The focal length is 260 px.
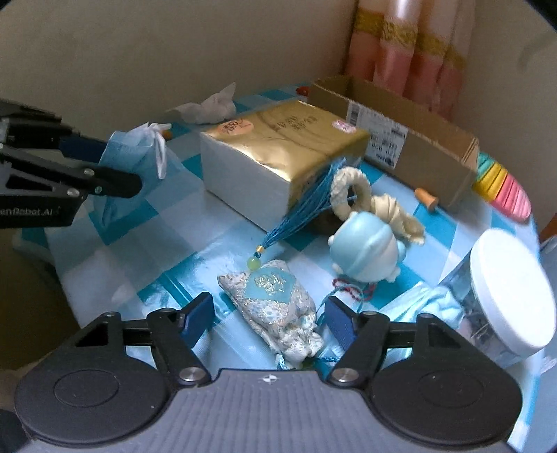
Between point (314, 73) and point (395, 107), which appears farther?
point (314, 73)

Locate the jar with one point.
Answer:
(505, 289)

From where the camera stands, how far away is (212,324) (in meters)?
0.153

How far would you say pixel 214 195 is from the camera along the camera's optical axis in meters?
0.233

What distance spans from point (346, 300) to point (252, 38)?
0.414m

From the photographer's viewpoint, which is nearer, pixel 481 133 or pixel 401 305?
pixel 401 305

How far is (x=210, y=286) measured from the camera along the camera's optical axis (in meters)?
0.174

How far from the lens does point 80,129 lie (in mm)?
232

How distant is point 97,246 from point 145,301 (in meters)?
0.073

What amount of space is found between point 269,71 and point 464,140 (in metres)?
0.356

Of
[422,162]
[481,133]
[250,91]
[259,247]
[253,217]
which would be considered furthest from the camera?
[481,133]

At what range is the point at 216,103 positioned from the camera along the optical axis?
1.027 ft

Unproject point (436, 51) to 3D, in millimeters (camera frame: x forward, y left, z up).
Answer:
(389, -389, 439)

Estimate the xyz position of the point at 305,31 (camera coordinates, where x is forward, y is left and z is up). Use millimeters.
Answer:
(399, -73, 420)

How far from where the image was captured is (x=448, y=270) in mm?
201

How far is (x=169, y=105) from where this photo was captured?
1.035ft

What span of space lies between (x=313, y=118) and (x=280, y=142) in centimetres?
6.6

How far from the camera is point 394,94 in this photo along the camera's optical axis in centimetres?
32.1
